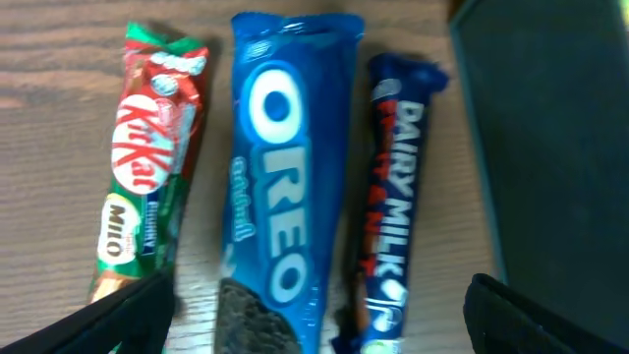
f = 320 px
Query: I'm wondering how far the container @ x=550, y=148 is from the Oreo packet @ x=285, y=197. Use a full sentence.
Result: As the crow flies, the Oreo packet @ x=285, y=197 to the container @ x=550, y=148 is 9.7 centimeters.
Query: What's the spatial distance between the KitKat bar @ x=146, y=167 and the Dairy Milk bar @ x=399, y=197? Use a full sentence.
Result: The KitKat bar @ x=146, y=167 and the Dairy Milk bar @ x=399, y=197 sit about 10.4 centimeters from each other.
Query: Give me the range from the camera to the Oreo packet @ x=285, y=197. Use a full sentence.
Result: From the viewpoint of this photo, the Oreo packet @ x=285, y=197 is 11.9 centimeters away.
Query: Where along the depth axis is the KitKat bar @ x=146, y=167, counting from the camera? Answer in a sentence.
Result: The distance from the camera to the KitKat bar @ x=146, y=167 comes out to 13.0 centimeters.
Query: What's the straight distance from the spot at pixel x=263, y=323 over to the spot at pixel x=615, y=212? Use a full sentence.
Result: As the crow flies, the spot at pixel x=263, y=323 to the spot at pixel x=615, y=212 is 11.6 centimeters.
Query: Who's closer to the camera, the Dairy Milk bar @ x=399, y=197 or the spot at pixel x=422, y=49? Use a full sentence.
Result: Between the Dairy Milk bar @ x=399, y=197 and the spot at pixel x=422, y=49, the one that comes first in depth is the Dairy Milk bar @ x=399, y=197.
